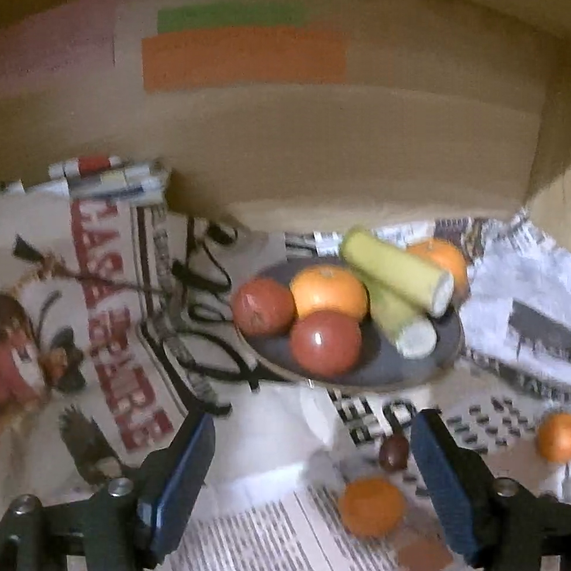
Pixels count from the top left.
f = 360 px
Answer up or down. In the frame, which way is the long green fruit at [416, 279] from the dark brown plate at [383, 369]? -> up
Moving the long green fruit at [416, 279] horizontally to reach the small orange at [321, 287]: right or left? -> left
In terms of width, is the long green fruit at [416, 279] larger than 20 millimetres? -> yes
